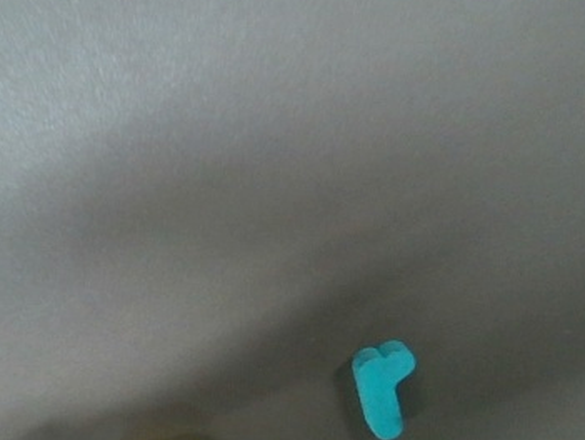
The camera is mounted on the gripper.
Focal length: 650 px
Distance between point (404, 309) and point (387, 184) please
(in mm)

37 millimetres.

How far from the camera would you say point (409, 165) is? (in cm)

18.6 centimetres.

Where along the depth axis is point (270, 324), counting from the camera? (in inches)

7.3 inches.

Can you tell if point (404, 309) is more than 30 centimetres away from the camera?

Nope.

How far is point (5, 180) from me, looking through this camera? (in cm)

16.6 centimetres.

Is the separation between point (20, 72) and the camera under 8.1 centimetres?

Nope.

